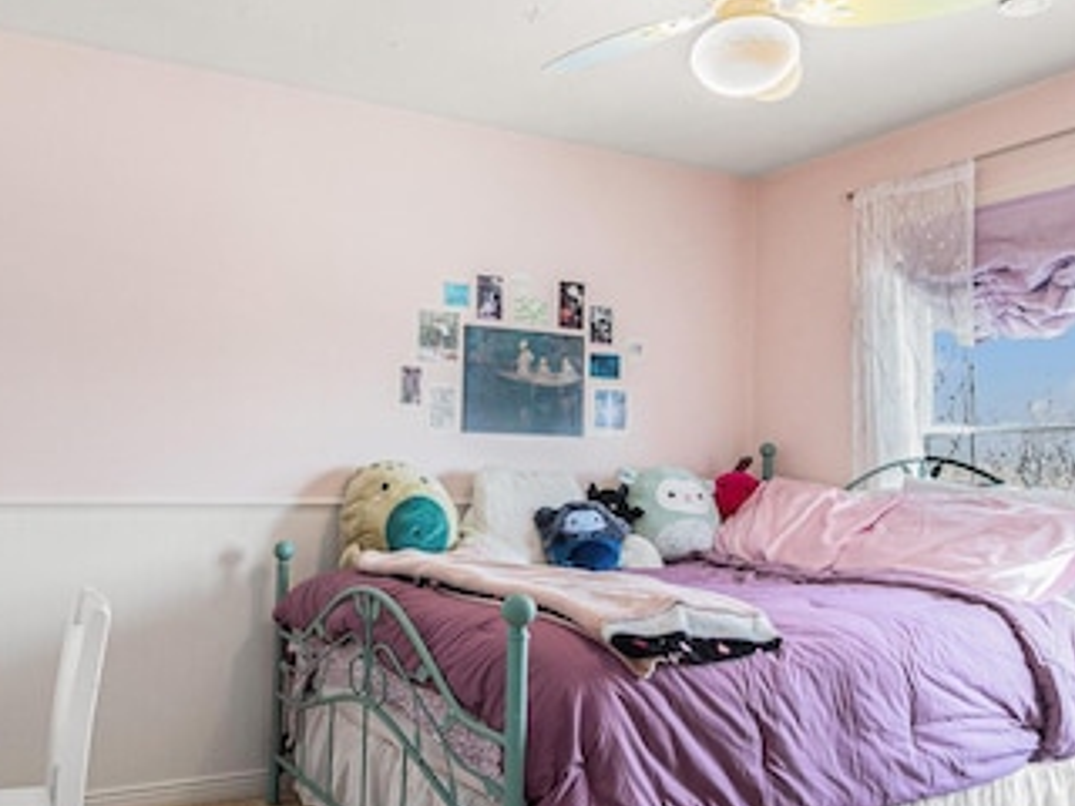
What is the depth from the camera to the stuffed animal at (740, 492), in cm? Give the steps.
Edge pixels: (716, 510), (759, 474)
True size parallel to the image plane ≈ 22.3 cm
Size in the image = sqrt((759 - 716)^2 + (510 - 474)^2) = 56 px
Focal length ≈ 990 px
Depth = focal length * true size / size in the image = 990 * 22.3 / 56 = 394.2 cm
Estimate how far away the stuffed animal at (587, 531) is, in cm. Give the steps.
Edge pixels: (536, 528), (629, 529)
True size parallel to the image plane ≈ 32.0 cm
Size in the image = sqrt((629 - 536)^2 + (529 - 528)^2) = 93 px
Depth = focal length * true size / size in the image = 990 * 32.0 / 93 = 340.6 cm
